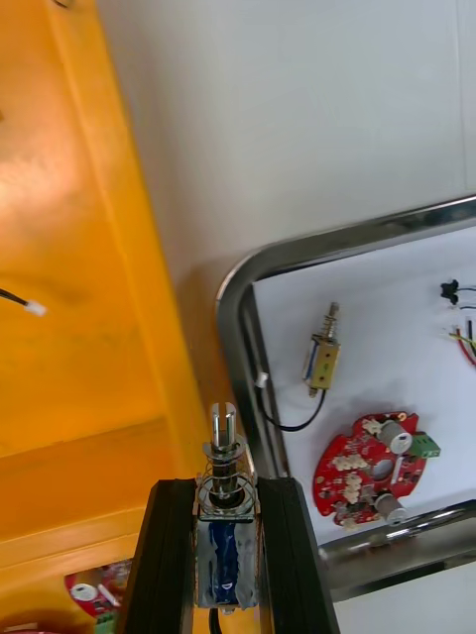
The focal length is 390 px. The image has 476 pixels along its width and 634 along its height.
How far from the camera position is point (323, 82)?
0.206 m

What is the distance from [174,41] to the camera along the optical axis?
0.192 metres

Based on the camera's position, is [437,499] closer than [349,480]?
No

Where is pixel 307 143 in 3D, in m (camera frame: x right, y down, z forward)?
(0.044, -0.090, 0.214)

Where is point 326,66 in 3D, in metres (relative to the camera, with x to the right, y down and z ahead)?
(0.052, -0.127, 0.204)

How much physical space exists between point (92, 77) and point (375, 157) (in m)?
0.157

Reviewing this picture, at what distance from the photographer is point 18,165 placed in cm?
19.6

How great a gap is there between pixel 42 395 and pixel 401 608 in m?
0.341

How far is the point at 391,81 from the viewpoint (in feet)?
0.689

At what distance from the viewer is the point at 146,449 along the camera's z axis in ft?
0.734

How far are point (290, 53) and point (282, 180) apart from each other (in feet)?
0.208

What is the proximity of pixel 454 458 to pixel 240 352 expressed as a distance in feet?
0.645

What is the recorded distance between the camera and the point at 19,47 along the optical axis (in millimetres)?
182

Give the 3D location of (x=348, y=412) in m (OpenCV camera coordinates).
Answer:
(0.081, 0.071, 0.261)

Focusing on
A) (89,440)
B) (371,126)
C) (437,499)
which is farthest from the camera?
(437,499)

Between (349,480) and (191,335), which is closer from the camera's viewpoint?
(191,335)

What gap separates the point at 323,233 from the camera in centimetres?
19.7

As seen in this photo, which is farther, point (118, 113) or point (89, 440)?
point (89, 440)

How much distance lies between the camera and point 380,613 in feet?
1.065

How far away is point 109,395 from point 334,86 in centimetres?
21.8

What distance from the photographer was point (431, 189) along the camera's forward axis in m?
0.229

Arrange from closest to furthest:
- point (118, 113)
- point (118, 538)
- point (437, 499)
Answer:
point (118, 113), point (118, 538), point (437, 499)

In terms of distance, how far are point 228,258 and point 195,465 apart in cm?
11.2
